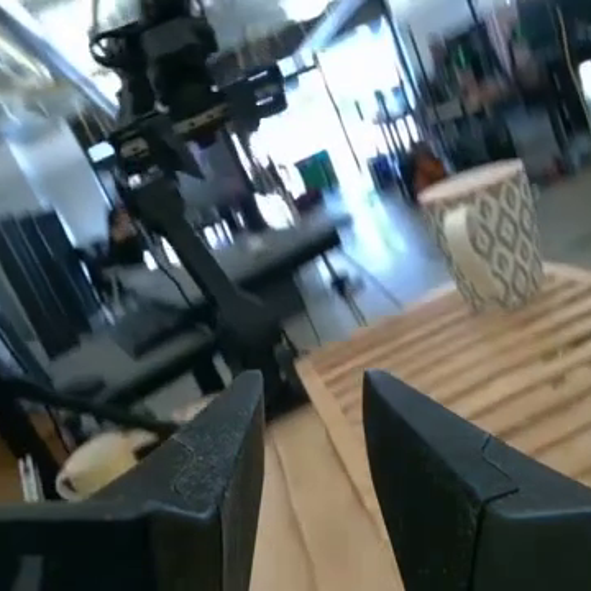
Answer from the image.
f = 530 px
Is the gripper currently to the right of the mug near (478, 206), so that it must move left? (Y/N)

N

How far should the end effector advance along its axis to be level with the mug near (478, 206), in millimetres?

306

